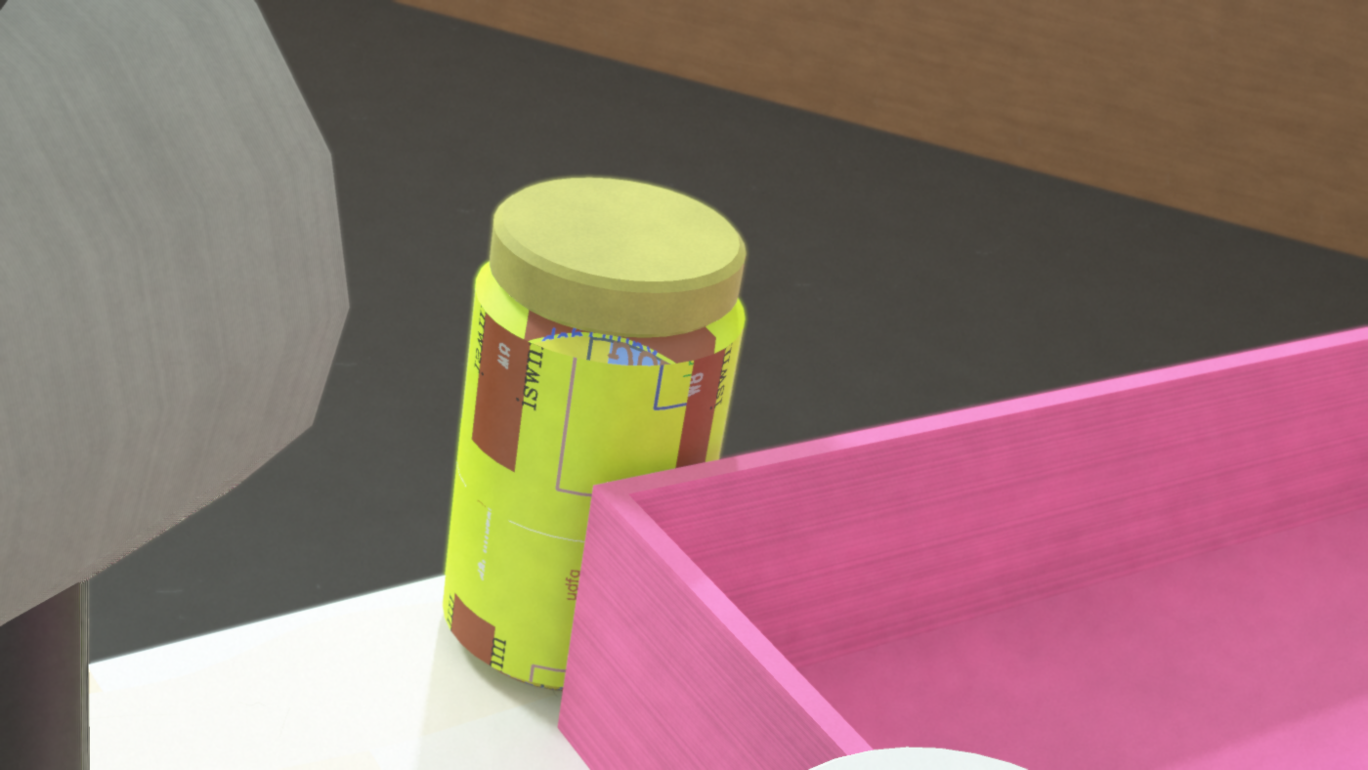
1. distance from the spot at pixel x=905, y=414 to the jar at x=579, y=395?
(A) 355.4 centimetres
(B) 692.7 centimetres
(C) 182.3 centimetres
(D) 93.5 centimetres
C
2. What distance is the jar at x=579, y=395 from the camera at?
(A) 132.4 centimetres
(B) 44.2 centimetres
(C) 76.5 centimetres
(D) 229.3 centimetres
B
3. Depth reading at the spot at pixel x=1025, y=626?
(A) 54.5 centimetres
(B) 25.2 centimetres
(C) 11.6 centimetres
A
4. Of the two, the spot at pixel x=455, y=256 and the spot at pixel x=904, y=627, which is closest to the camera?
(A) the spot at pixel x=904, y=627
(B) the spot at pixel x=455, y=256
A
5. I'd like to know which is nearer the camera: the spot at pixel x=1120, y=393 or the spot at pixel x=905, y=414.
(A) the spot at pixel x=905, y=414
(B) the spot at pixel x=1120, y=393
B
